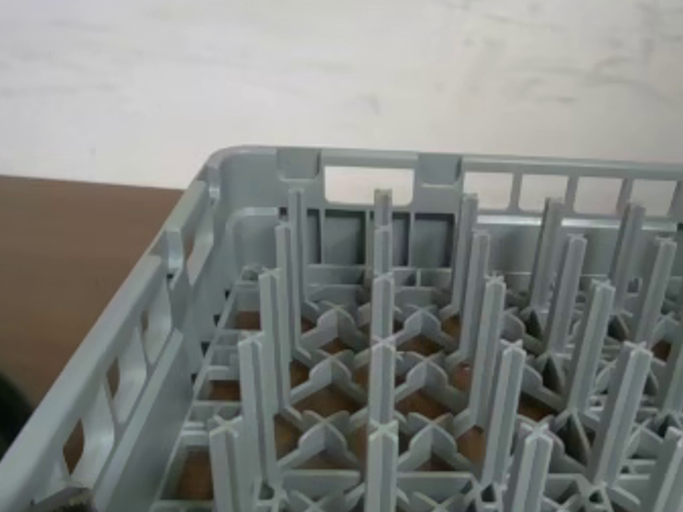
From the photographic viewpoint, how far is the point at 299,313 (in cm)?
42.1

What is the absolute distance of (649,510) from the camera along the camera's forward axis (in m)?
0.24

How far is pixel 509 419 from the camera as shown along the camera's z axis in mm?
282

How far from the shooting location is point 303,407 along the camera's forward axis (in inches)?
14.00

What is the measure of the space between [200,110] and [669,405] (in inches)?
18.36

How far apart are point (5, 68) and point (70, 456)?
48.8 cm

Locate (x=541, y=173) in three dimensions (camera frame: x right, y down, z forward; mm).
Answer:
(138, -57, 445)

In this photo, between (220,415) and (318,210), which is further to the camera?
(318,210)

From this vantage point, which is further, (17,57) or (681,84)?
(17,57)

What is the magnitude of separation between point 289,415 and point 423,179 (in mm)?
195

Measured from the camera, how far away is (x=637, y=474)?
0.30 meters

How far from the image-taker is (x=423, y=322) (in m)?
0.41

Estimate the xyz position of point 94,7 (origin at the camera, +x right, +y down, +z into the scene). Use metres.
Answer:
(-0.208, -0.212, 0.596)

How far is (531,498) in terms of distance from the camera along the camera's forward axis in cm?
23.4

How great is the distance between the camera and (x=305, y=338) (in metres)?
0.40

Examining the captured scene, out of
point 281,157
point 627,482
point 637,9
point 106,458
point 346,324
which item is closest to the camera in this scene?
point 106,458

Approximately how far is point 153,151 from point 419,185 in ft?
0.99

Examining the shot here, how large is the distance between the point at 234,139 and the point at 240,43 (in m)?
0.09

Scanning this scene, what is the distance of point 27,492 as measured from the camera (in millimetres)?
197

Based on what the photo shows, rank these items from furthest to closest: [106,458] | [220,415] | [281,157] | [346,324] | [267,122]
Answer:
[267,122], [281,157], [346,324], [220,415], [106,458]

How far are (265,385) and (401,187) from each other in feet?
1.18

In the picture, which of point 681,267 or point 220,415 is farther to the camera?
point 681,267

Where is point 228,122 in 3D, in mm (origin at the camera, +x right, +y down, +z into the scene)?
(-100, -121, 621)
